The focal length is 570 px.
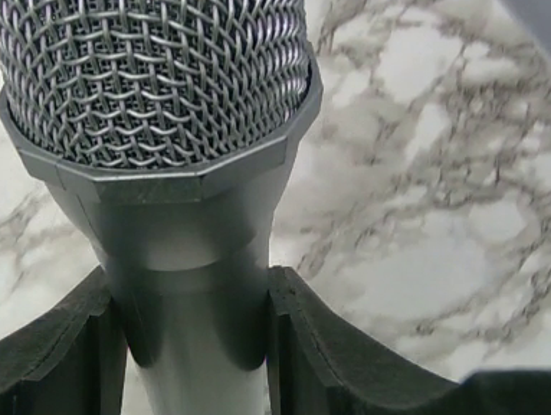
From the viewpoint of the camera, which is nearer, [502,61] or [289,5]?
[289,5]

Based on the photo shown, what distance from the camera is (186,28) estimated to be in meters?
0.072

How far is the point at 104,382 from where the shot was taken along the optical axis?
10.3 centimetres

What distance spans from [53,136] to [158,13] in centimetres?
2.3

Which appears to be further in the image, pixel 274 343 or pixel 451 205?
pixel 451 205

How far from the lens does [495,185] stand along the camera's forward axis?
1.076 feet

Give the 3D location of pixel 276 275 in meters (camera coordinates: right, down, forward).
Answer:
(0.000, 0.016, 0.132)

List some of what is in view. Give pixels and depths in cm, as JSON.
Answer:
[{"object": "silver microphone", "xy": [146, 16], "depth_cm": 7.0}]

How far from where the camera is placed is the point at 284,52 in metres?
0.083

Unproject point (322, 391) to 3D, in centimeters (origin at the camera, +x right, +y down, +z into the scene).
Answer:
(0.6, 2.2, 6.9)

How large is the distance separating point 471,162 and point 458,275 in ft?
0.215

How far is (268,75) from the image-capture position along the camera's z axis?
82mm

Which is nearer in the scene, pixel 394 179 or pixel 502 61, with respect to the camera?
pixel 394 179

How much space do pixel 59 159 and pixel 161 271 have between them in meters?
0.027

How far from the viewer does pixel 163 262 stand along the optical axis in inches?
3.62

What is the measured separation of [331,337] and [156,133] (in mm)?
44

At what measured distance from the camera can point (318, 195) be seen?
1.022ft

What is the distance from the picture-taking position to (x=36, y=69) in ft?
0.241
